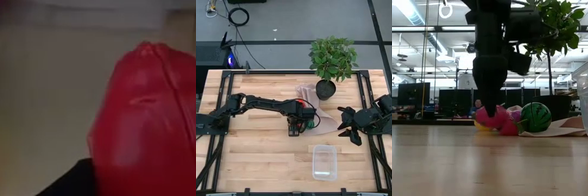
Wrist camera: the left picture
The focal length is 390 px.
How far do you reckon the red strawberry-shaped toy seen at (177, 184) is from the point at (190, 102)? approx. 1.9 cm
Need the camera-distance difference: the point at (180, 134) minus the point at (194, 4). approx. -3.8 cm
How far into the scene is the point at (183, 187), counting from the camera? approx. 8.4 cm
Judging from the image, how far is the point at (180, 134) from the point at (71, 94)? approx. 6.1 cm
